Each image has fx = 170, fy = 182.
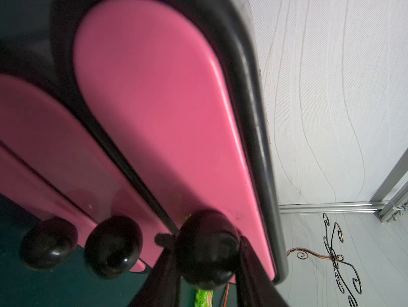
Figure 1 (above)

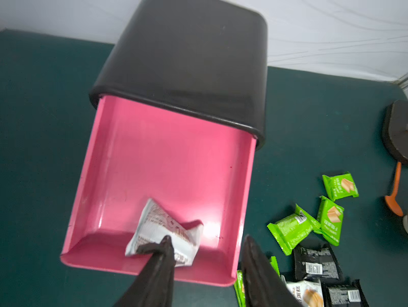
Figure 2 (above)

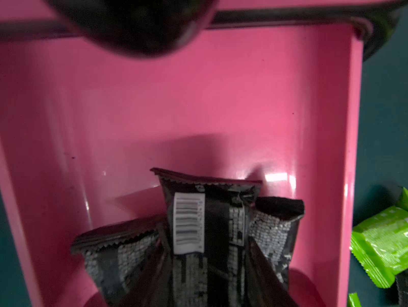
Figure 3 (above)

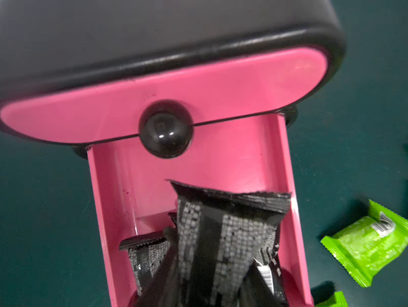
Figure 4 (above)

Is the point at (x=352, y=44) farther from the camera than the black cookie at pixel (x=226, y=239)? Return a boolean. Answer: True
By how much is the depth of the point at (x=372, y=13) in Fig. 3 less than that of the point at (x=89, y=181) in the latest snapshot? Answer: 19.7 cm
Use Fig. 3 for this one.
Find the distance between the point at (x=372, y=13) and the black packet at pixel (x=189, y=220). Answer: 10.6 cm
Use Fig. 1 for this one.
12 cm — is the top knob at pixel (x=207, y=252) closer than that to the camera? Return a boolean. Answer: True
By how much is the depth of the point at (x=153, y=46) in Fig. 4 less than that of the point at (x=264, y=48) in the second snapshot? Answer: 15.2 cm
